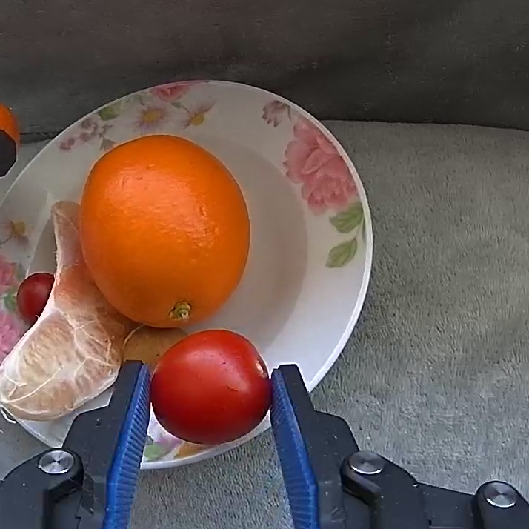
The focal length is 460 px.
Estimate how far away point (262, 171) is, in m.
0.20
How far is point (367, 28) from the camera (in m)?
0.17
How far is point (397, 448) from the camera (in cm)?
14.7
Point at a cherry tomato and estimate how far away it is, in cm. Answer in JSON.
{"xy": [34, 295], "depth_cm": 18.6}
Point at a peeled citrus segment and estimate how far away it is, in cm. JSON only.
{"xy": [62, 341], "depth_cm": 15.7}
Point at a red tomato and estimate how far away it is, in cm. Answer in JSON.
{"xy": [210, 385], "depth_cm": 10.7}
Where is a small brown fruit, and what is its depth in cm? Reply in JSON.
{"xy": [147, 343], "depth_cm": 16.7}
